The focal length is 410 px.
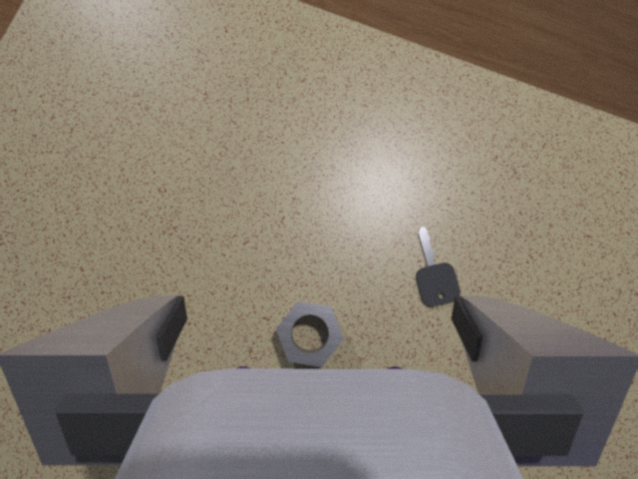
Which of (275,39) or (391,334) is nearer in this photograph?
(391,334)

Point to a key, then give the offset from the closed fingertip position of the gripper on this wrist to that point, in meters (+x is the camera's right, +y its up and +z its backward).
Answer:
(436, 276), offset (0.083, -0.002, -0.139)

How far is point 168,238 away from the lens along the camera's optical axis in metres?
0.29

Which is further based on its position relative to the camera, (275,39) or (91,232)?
(275,39)

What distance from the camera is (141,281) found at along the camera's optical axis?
0.934 ft

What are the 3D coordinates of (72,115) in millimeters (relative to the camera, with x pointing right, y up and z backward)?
(-185, 93, -303)

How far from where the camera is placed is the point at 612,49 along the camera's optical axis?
1.32 m

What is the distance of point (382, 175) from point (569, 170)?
14.1 cm

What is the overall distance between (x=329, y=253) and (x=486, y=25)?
1.36 m

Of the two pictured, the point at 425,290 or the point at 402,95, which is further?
the point at 402,95

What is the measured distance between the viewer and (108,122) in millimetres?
303

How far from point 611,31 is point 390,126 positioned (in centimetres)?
148.9

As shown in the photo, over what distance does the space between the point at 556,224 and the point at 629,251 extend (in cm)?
5.6

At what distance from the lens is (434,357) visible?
0.28m

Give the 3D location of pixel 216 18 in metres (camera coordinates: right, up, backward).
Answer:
(-0.080, 0.173, -0.318)

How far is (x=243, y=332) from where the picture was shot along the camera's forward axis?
0.28 meters

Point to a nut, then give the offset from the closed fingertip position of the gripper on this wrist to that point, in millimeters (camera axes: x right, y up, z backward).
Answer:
[309,354], offset (-6, -49, -112)

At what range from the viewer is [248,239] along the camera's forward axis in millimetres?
291

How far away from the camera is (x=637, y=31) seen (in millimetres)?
1330
